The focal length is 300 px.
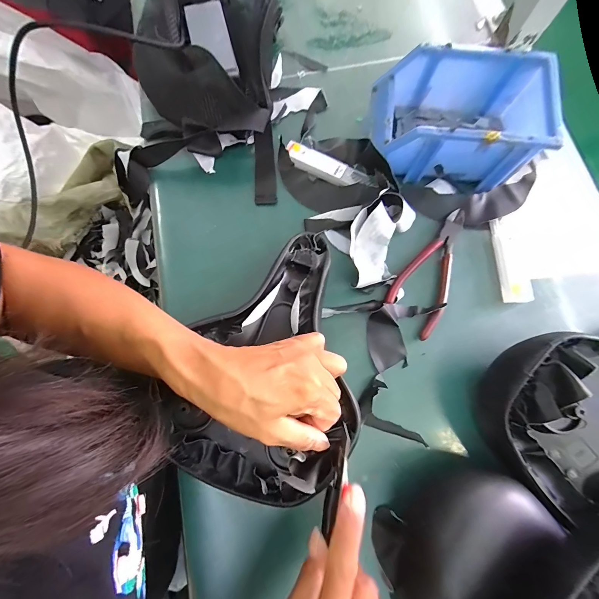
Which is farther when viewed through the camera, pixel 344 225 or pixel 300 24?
pixel 300 24

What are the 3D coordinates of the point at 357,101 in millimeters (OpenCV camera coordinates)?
(74, -261, 405)

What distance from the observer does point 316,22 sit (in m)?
0.46

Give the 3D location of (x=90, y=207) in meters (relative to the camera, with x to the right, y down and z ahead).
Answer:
(-0.537, -0.235, 0.737)

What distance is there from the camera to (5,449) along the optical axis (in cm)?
11.4

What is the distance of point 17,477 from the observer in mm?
113

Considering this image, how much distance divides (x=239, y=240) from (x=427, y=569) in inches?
14.07

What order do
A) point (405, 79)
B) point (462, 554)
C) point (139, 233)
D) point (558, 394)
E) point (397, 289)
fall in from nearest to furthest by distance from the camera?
point (462, 554), point (558, 394), point (397, 289), point (405, 79), point (139, 233)

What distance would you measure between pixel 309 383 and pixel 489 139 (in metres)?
0.30

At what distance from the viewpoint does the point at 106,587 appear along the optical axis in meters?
0.14

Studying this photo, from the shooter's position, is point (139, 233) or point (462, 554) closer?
point (462, 554)

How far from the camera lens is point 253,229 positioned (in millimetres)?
365

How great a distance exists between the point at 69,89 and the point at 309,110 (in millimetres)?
936

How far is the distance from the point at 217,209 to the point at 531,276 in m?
0.37

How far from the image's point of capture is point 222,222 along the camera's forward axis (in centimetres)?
36.4

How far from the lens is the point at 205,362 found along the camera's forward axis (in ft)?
0.64

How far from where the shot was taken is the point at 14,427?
0.12 metres

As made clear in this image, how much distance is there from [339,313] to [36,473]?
0.27 metres

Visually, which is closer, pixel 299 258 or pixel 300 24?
pixel 299 258

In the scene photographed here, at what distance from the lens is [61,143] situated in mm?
813

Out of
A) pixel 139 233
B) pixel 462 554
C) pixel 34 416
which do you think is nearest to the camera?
pixel 34 416

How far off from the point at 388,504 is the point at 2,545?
0.28 metres

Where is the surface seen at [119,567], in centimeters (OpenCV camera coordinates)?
(-9.4, 13.9, 14.5)
